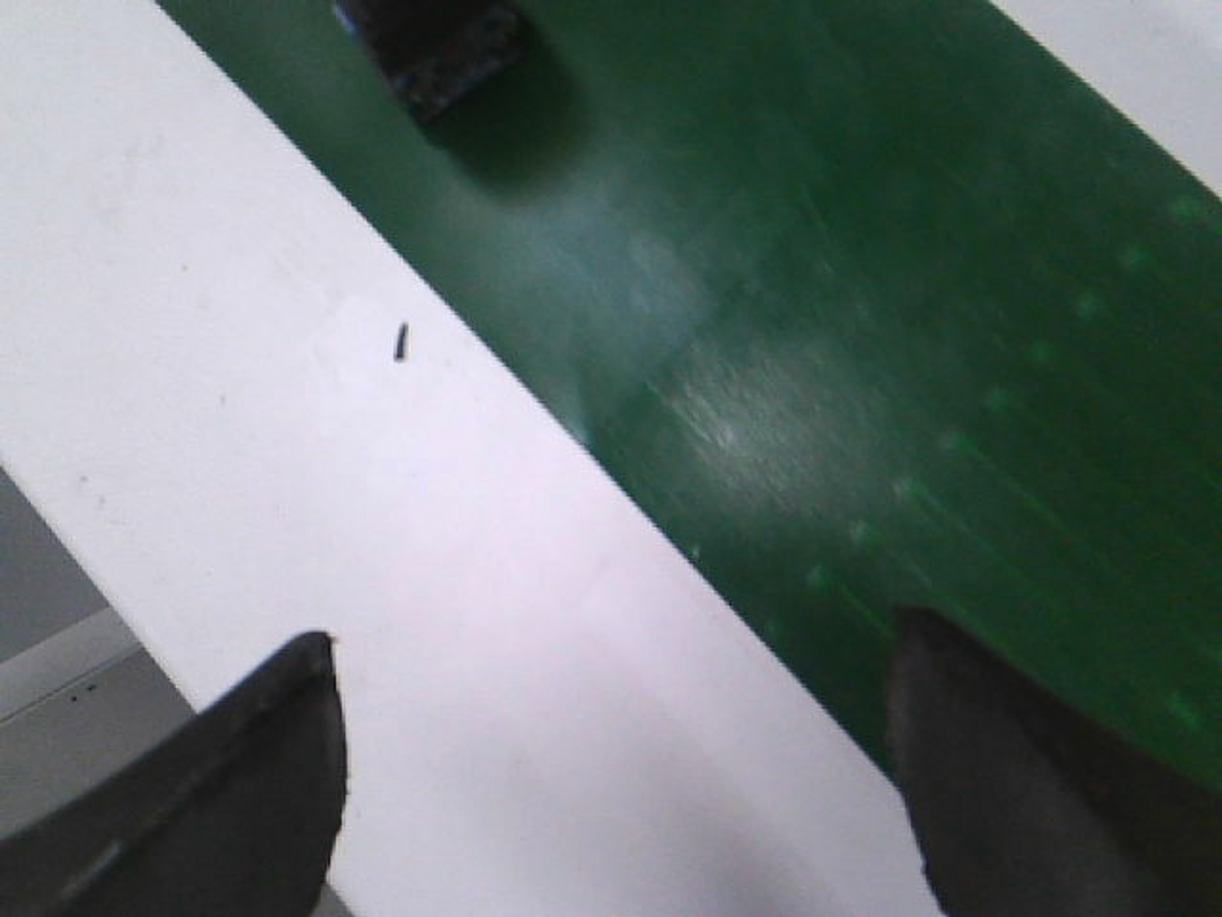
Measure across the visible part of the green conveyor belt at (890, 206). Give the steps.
True size ≈ 14.8 cm
Opposite edges: (612, 471), (1050, 56)
Size in the image = sqrt((1050 - 612)^2 + (471 - 56)^2) = 603 px
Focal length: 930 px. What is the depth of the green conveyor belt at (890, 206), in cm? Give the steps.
Depth = focal length * true size / size in the image = 930 * 14.8 / 603 = 22.8 cm
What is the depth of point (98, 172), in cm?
34.1
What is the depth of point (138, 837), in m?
0.07
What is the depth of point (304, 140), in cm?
25.4
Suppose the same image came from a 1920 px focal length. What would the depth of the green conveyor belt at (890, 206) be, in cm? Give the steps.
Depth = focal length * true size / size in the image = 1920 * 14.8 / 603 = 47.1 cm
